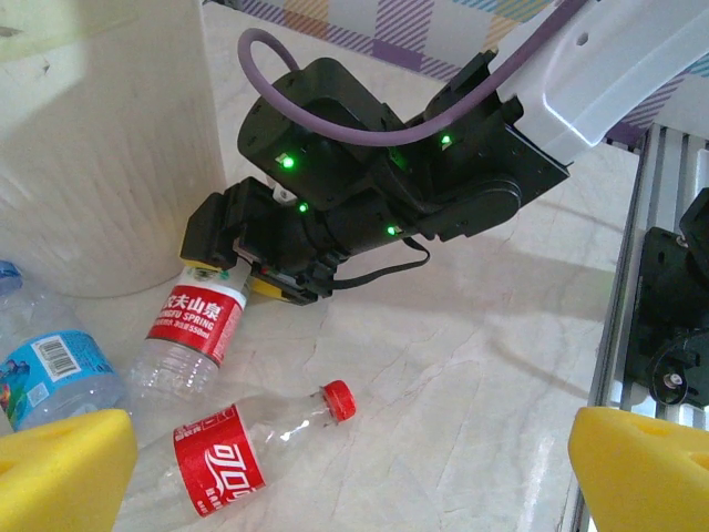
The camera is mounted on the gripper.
Input: How much left-right adjustment before the fingers are lined up with the blue-labelled bottle seen at (50, 370)?
Output: Probably 0.205 m left.
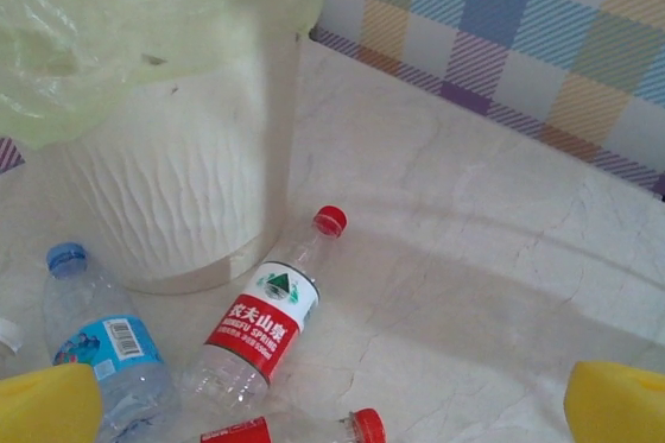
Input: How much left-right adjustment before the fingers are lined up with the red-and-white label seen at (258, 322)?
Output: Probably 0.055 m left.
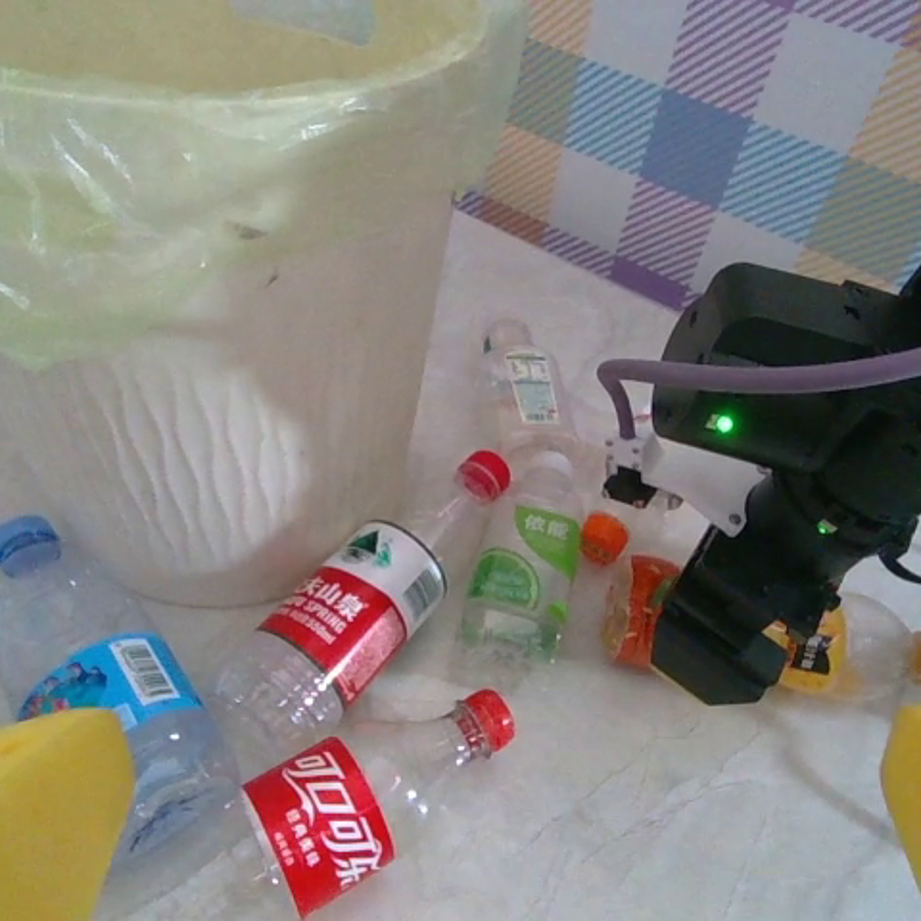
Input: How much left-right adjustment before the fingers are lined up with the thin liner seen at (70, 212)?
Output: Probably 0.134 m left.
